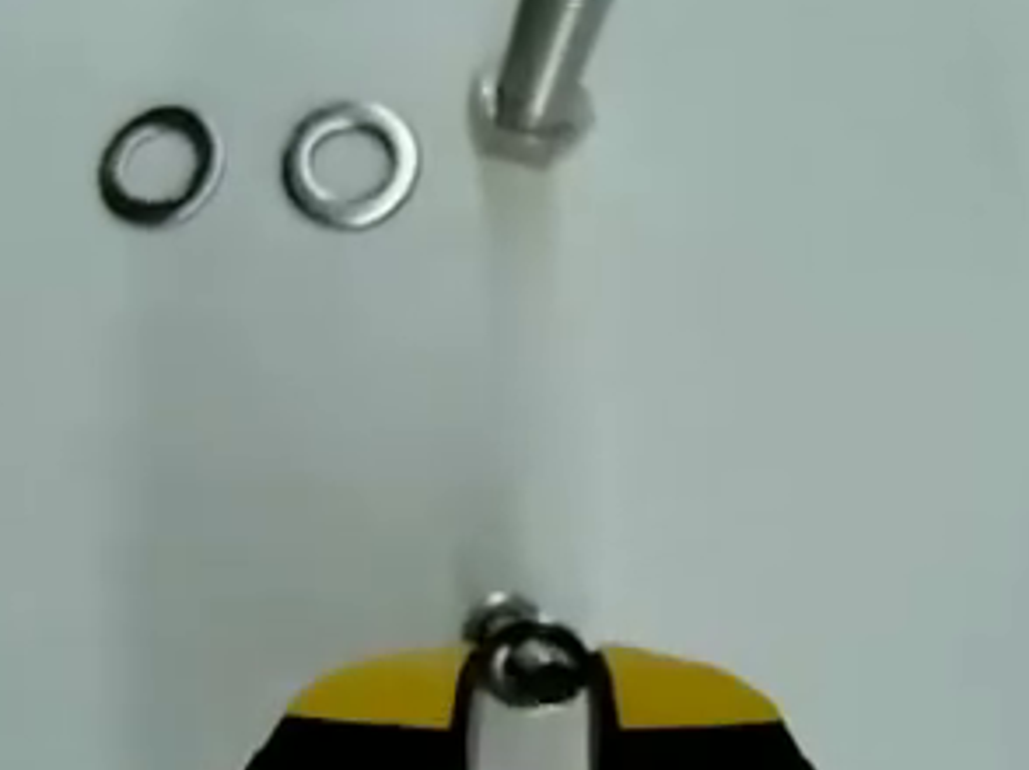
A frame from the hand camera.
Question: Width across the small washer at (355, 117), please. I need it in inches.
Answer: Roughly 1.4 inches

